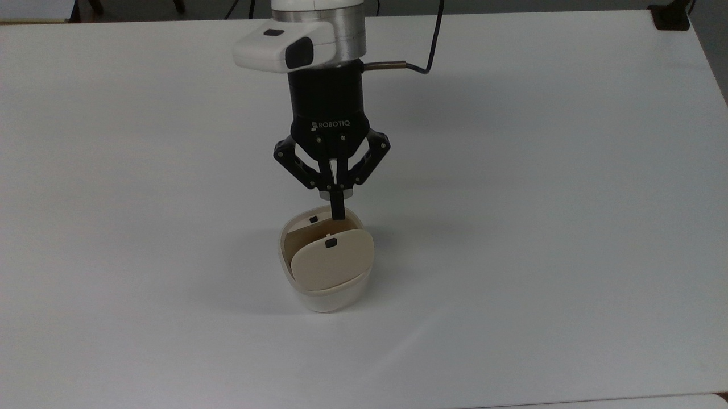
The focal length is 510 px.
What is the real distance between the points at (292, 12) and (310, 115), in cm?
9.7
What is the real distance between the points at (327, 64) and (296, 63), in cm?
4.8
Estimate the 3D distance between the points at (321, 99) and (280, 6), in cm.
9.1
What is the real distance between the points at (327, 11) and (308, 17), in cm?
1.7
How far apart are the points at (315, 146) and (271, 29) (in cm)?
12.6
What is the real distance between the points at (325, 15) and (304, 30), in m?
0.026
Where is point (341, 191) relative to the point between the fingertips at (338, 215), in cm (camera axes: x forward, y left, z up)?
-2.6, -0.5, 2.7
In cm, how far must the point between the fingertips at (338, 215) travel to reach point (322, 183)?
5.1
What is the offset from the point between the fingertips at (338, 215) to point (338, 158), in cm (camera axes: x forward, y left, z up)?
-5.1, -0.3, 6.2
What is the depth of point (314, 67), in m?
0.482
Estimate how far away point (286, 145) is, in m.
0.541
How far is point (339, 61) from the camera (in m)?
0.484
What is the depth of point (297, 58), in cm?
44.0
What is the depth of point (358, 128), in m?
0.532
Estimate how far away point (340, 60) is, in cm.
48.6
